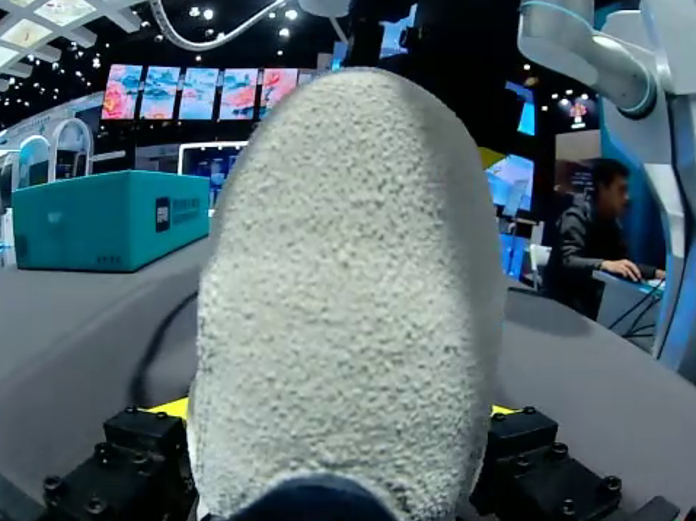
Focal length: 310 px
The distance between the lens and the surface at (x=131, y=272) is 34.9 cm.
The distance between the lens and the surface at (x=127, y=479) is 4.1 cm.
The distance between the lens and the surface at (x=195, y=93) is 406.5 cm.
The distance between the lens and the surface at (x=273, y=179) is 5.7 cm.
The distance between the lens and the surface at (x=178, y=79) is 387.5 cm.
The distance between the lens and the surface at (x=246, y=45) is 407.2 cm.
